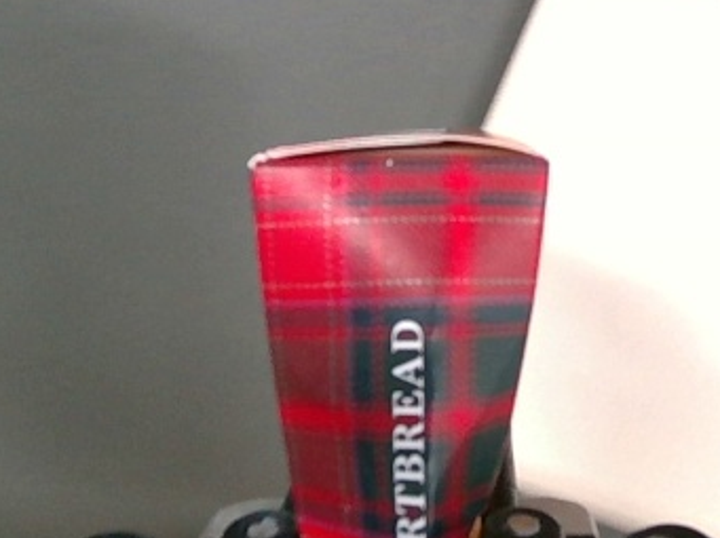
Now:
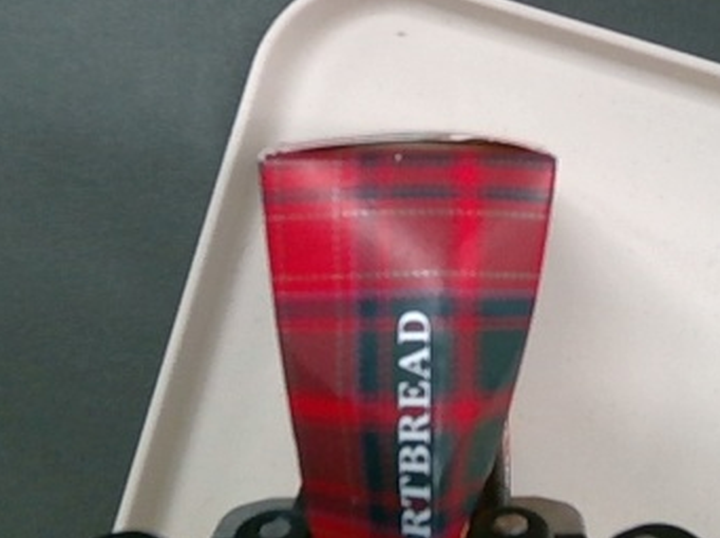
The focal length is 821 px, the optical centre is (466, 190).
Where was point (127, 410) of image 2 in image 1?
hidden
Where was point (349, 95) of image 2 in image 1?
[583, 6]
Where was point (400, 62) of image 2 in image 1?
out of view
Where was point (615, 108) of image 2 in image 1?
out of view
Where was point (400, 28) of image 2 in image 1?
out of view
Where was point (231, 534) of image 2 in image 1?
on the gripper
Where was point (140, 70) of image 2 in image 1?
out of view
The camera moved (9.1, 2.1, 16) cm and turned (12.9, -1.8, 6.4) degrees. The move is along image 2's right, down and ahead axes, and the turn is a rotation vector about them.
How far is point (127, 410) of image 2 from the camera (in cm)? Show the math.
Same point in image 1: hidden, so can't triangulate
Depth by eye ≈ 21.8 cm
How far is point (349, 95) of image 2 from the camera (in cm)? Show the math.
Same point in image 1: (583, 6)
Lens distortion: small
With the camera's turn undone = (583, 6) rotated by (-12.9, 1.8, -6.4) degrees = (595, 180)
Parallax in x = 595 - 349 = 246 px
Pixels from centre = 595 - 466 = 129 px
Depth = (focal length · move right - pixels from centre · move ahead) / parallax = (821 · 9.1 - 129 · 16) / 246 = (7471.1 - 2064) / 246 = 5407.1 / 246 = 22.0 cm
